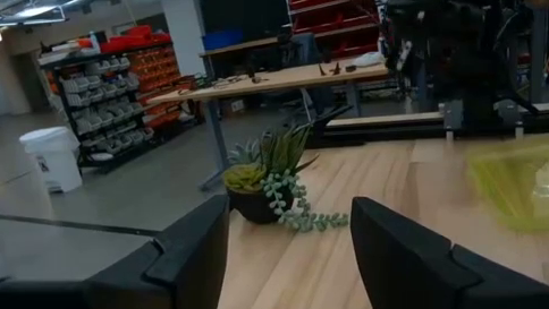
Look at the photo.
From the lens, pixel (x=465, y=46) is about 59 centimetres away.
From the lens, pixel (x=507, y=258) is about 37 centimetres away.
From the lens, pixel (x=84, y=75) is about 414 centimetres away.
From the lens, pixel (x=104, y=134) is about 440 centimetres away.
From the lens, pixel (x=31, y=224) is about 310 centimetres away.
